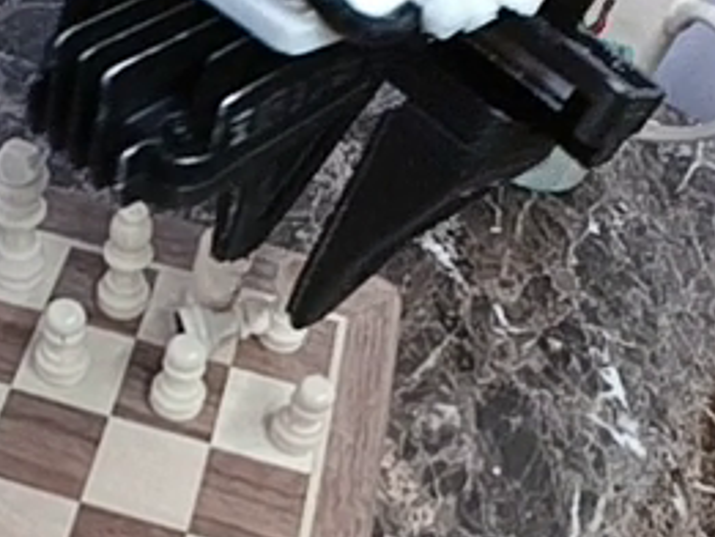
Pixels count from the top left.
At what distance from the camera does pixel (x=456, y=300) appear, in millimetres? It's about 384 millimetres away.
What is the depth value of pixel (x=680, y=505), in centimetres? Roughly 35 centimetres from the viewpoint.
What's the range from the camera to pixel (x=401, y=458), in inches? It's roughly 13 inches from the lens.
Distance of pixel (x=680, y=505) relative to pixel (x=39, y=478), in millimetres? Estimated: 241 millimetres.
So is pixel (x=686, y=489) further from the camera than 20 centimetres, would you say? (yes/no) Yes
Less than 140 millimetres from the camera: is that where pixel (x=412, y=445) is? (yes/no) No
